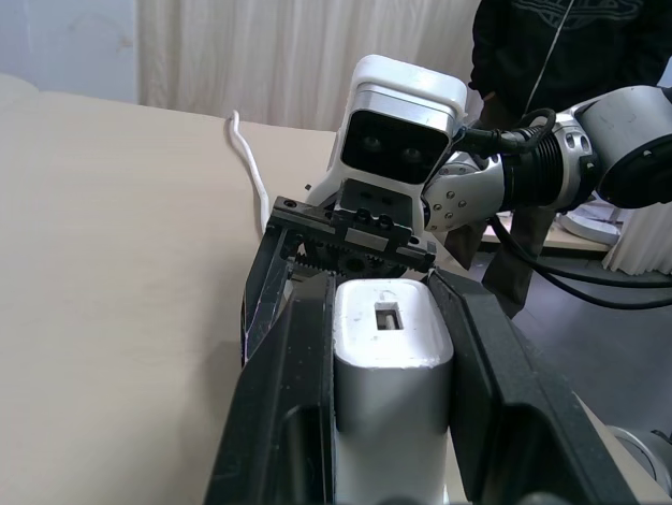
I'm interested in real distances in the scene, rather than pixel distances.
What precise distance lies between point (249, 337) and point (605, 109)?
0.918 feet

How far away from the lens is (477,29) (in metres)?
1.19

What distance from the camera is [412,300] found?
0.09m

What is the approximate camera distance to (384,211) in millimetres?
178

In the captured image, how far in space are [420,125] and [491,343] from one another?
10.9 centimetres

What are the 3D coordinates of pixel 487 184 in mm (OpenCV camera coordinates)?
(98, -44, 272)

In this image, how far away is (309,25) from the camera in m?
1.47

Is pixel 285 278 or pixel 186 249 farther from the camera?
pixel 186 249

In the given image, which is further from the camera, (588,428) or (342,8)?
(342,8)

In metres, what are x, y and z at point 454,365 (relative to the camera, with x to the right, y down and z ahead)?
(0.021, 0.020, 0.075)

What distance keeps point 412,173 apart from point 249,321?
0.09 meters

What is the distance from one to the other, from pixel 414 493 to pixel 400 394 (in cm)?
2.7

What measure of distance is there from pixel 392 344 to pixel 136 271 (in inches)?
7.88

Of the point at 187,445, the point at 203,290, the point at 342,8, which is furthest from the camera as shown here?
the point at 342,8

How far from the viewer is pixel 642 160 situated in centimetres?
25.6

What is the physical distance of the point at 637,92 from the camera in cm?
27.6

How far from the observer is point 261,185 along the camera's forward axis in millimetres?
375

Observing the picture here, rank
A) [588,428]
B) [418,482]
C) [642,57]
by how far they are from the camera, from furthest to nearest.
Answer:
[642,57], [418,482], [588,428]

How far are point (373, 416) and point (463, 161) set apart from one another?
8.81 inches

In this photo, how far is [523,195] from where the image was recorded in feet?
0.91

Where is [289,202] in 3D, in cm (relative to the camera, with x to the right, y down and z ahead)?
(-2.0, -2.2, 18.5)

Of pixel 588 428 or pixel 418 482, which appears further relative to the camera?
pixel 418 482

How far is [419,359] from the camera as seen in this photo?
0.07 meters
